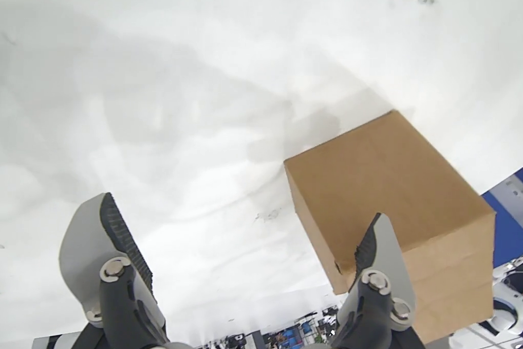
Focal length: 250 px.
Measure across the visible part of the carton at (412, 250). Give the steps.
Physical span ≈ 15.1 cm
Endpoints: (355, 128), (451, 332)
Apparent span = √((451 - 355)² + (332 - 128)²) = 225 px
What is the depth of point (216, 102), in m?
0.113
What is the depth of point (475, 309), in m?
0.147
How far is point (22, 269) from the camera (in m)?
0.169
